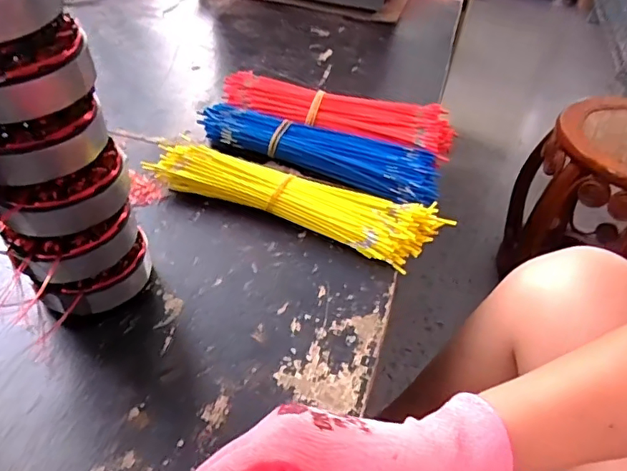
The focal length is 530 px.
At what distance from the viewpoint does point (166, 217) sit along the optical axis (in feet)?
1.603

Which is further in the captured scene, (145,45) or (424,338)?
(424,338)

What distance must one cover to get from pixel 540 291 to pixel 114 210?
1.154ft

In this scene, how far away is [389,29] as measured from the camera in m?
0.847

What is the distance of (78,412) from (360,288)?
0.227m

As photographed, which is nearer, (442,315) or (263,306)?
(263,306)

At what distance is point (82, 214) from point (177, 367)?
123mm

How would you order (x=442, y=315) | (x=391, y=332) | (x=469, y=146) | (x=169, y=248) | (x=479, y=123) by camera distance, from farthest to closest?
(x=479, y=123), (x=469, y=146), (x=442, y=315), (x=391, y=332), (x=169, y=248)

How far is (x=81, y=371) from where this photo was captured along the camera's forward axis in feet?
1.207

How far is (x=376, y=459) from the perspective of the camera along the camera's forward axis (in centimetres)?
22.6

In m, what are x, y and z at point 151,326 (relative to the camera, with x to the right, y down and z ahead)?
(-0.123, 0.069, 0.397)

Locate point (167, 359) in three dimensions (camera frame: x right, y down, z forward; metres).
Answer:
(-0.105, 0.090, 0.377)

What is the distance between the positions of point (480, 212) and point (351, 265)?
3.358ft

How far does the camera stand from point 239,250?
1.521 ft

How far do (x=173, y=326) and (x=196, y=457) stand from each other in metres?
0.109

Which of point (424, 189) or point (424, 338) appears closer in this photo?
point (424, 189)

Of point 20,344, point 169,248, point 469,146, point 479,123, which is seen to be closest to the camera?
point 20,344

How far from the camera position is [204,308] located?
41.4 cm

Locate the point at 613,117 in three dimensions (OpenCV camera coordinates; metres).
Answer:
(0.580, -0.227, 1.041)

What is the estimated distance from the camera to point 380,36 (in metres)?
0.825

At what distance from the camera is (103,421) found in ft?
1.110

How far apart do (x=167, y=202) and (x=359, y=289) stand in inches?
8.02

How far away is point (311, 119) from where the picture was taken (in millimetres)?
581
